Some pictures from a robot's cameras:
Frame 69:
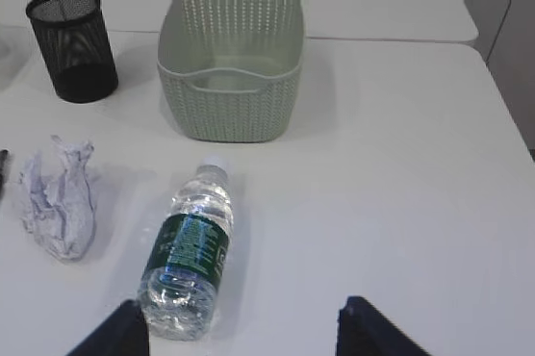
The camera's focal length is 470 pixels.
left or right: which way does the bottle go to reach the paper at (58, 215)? Left.
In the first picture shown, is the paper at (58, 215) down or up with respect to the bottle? Up.
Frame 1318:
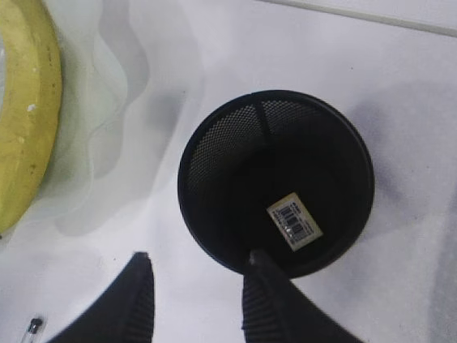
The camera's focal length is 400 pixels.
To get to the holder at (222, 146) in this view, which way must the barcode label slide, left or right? Left.
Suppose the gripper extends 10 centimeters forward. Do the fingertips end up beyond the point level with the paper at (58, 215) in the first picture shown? No.
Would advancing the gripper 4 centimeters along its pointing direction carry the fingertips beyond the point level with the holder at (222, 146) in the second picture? No.
